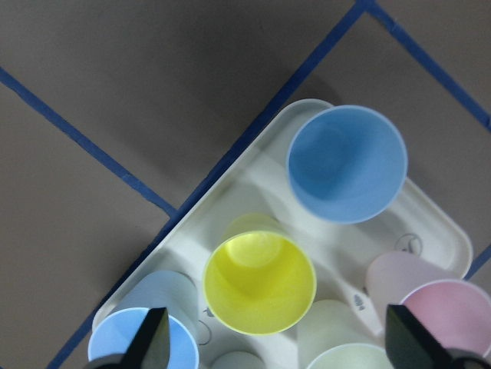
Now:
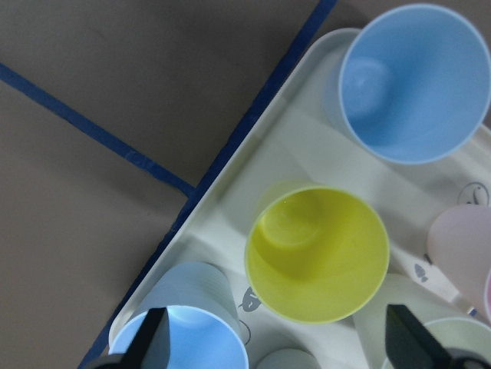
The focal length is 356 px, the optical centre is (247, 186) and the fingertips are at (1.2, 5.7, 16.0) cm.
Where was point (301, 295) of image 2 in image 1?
[248, 310]
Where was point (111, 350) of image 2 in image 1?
[93, 336]
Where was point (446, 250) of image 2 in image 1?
[377, 288]
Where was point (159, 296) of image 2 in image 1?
[136, 296]
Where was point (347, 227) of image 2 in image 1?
[294, 261]
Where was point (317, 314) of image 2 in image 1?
[254, 328]
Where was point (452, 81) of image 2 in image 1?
[382, 160]
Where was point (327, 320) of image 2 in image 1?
[264, 334]
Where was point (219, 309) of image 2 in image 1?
[180, 314]
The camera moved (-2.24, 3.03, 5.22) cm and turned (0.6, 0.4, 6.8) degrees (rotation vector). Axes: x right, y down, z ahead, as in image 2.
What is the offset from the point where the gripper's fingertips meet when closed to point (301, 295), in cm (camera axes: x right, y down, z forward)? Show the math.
Same point in image 1: (248, 310)
Lens distortion: small
With the camera's turn undone = (248, 310) rotated by (-0.6, -0.4, -6.8) degrees = (260, 313)
Parallax in x = 260 - 301 = -41 px
Pixels from centre = 260 - 247 = 13 px
Depth = (focal length * move right - pixels from centre * move ahead) / parallax = (356 * (-2.24) - 13 * 5.22) / (-41) = (-797.44 - 67.86) / (-41) = -865.3 / (-41) = 21.1 cm
Right of the camera = (x - centre x) * depth / focal length = (301 - 247) * 21.1 / 356 = 3.2 cm
Down from the camera = (y - centre y) * depth / focal length = (295 - 186) * 21.1 / 356 = 6.5 cm
Offset = (right, down, depth) - fingertips = (3.2, 6.5, 21.1) - (1.2, 5.7, 16.0) = (2.0, 0.8, 5.1) cm
Between the fingers? no
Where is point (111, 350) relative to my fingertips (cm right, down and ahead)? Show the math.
Same point in image 1: (93, 336)
Lens distortion: small
With the camera's turn undone = (93, 336) rotated by (-0.6, -0.4, -6.8) degrees = (109, 358)
Parallax in y = 358 - 350 = 8 px, too small to triangulate
Depth ≈ 19.2 cm
Right of the camera = (x - centre x) * depth / focal length = (111 - 247) * 19.2 / 356 = -7.3 cm
Down from the camera = (y - centre y) * depth / focal length = (350 - 186) * 19.2 / 356 = 8.8 cm
Offset = (right, down, depth) - fingertips = (-7.3, 8.8, 19.2) - (1.2, 5.7, 16.0) = (-8.5, 3.1, 3.2) cm
Between the fingers? no
